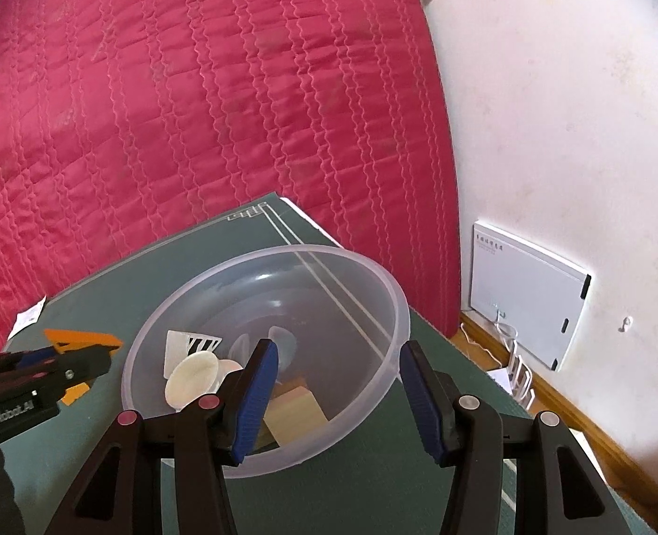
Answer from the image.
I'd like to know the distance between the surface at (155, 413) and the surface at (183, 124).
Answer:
53.1 cm.
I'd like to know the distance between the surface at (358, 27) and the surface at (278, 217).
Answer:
49.7 cm.
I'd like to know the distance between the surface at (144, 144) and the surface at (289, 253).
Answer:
44.7 cm.
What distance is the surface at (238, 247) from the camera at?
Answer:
41.3 cm.
